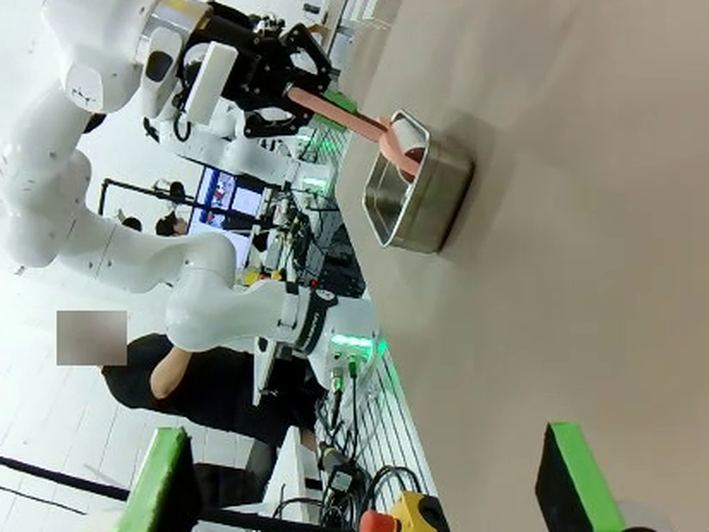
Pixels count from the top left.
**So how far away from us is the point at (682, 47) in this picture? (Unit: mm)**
It's 336 mm away.

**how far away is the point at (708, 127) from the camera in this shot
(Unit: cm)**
That's 30 cm.

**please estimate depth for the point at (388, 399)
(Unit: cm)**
I'd estimate 107 cm.

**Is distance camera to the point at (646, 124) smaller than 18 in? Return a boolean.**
true

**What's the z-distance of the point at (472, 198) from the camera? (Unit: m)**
The depth is 0.59 m.

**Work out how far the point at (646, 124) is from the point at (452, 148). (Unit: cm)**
~26 cm

